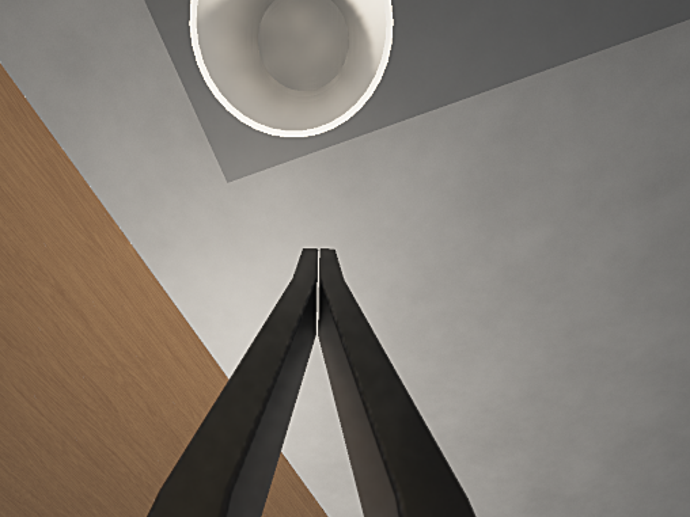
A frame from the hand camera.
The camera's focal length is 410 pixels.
Which one is the hand closer to, the cup or the point at (571, 262)?
A. the cup
B. the point at (571, 262)
=> A. the cup
Gripper needs to go left or right to reach the point at (439, 63)?
A. left
B. right
=> B. right
In the robot's wrist image, does the tool tip move up or down to aim at the point at (439, 63)?
A. down
B. up
=> B. up
How far does the hand need to go straight ahead to be even with the point at (193, 152)?
A. 0.12 metres
B. 0.18 metres
=> B. 0.18 metres
how far left or right do the fingers have to go to be in line with the point at (193, 152)
A. 0.09 metres to the right
B. 0.09 metres to the left
=> B. 0.09 metres to the left
